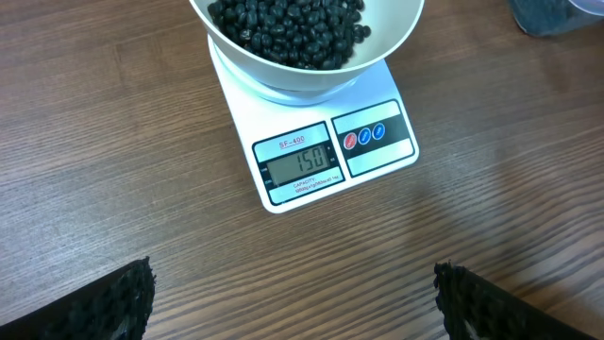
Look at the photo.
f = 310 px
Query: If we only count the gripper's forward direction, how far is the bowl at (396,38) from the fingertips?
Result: Approximately 157 millimeters.
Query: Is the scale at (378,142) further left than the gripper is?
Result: no
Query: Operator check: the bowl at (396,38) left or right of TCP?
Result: My answer: right.
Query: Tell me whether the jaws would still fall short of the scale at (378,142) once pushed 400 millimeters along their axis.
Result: no
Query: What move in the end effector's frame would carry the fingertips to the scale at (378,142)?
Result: Go 69 millimeters to the right, 26 millimeters down and 188 millimeters forward.
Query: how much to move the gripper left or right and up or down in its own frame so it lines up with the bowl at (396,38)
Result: The alignment correction needed for the bowl at (396,38) in gripper coordinates is 65 millimeters to the right and 62 millimeters up.
